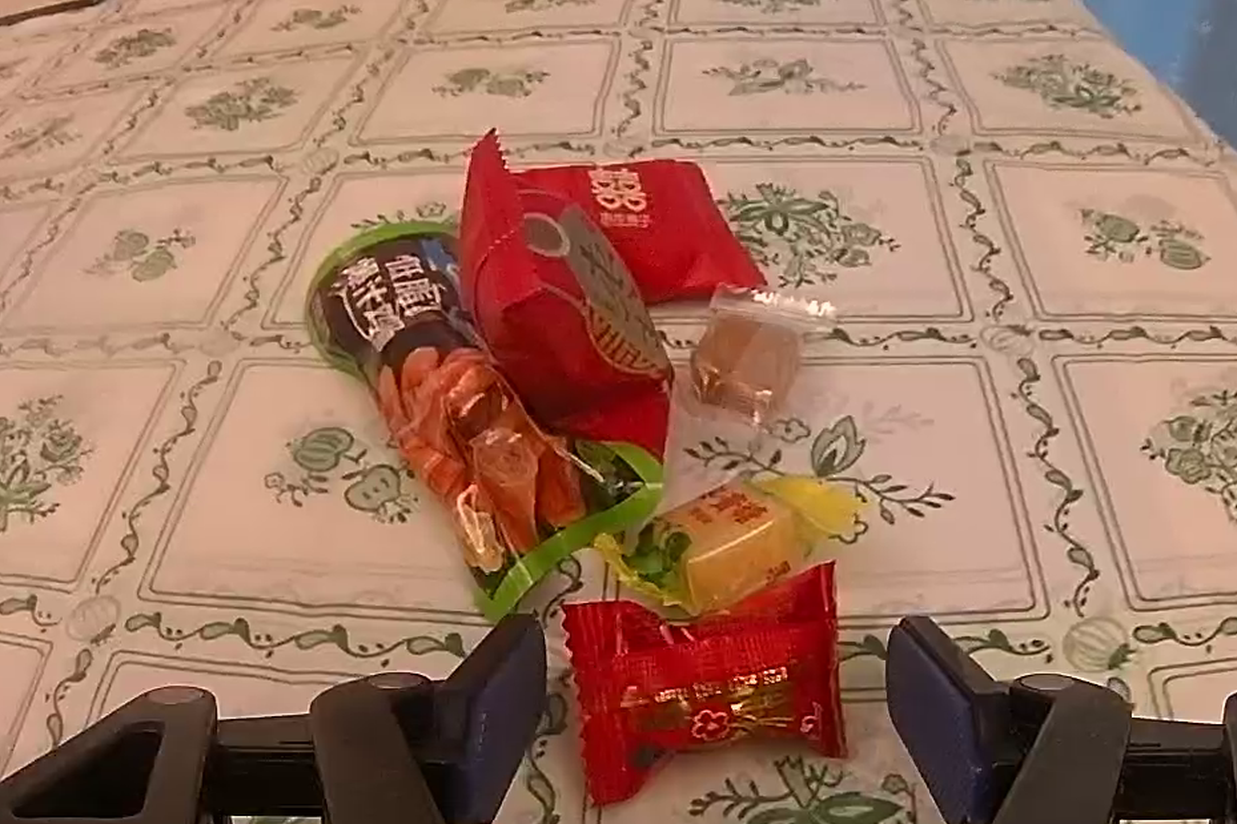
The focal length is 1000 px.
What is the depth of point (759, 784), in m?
0.16
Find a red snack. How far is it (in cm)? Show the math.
Position in the image: (661, 688)
Opposite edges: (579, 705), (835, 665)
Size in the image = √((835 − 579)² + (705 − 665)²) = 259 px
Physical size ≈ 4.2 cm
Depth = focal length × physical size / size in the image = 1000 × 4.2 / 259 = 16.2 cm
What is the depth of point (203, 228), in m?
0.28
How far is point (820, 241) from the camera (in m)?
0.27
